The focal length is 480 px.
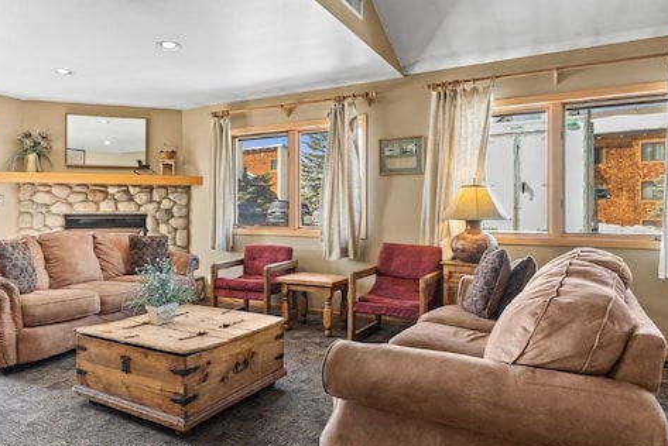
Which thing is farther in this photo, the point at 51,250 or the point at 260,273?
the point at 260,273

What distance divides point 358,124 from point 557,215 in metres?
2.00

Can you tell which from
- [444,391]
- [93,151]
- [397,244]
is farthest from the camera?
[93,151]

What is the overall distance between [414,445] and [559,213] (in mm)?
3134

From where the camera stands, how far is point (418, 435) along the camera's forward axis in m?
1.60

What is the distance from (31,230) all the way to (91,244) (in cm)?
130

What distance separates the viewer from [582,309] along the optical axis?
1473mm

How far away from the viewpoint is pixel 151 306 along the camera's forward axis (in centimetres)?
287

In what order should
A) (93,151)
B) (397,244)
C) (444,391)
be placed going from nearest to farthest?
(444,391)
(397,244)
(93,151)

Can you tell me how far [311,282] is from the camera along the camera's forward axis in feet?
14.3

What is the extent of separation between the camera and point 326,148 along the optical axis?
4.92 m

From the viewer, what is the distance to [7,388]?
292cm

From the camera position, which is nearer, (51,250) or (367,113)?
(51,250)

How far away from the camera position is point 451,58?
4361mm

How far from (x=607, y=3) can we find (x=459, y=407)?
347cm

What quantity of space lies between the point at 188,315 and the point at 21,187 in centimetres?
344

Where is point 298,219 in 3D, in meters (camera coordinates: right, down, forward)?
(-0.41, -0.04, 5.35)

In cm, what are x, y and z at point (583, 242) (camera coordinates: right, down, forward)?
(202, 15, 405)

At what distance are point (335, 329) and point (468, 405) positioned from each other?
122 inches

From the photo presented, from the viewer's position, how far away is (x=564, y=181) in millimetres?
4166

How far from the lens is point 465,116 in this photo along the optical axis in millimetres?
4294

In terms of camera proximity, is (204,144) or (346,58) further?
(204,144)

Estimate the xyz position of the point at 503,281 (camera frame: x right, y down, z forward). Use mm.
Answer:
(1004, 345, 2947)
